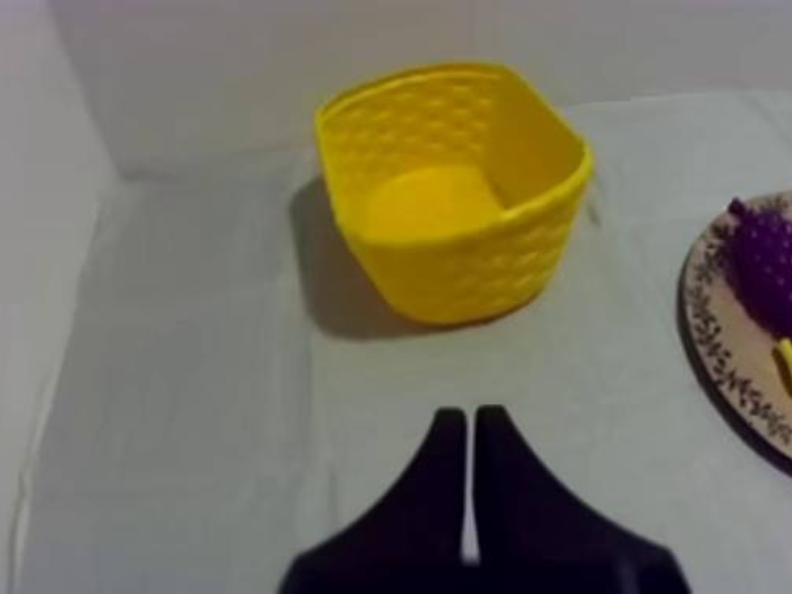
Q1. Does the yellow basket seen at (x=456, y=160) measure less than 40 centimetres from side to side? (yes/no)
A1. yes

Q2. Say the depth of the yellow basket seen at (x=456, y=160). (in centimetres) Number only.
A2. 61.0

